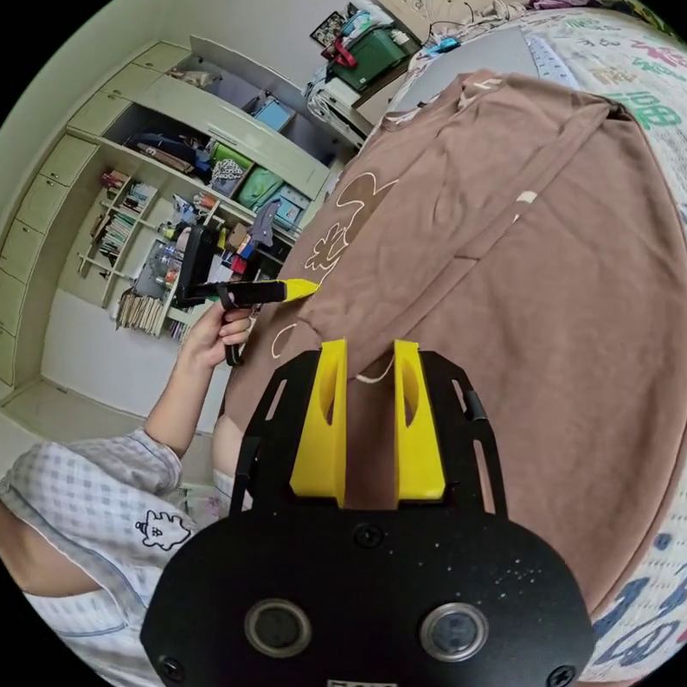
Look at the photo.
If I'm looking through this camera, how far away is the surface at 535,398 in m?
around 0.13 m
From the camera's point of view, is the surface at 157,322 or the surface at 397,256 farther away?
the surface at 157,322
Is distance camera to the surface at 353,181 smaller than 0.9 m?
yes
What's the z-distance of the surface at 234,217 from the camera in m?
around 2.25 m
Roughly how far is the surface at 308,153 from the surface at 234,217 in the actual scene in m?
around 1.26 m
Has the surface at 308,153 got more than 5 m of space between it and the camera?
no
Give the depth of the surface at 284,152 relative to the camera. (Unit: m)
around 2.30 m
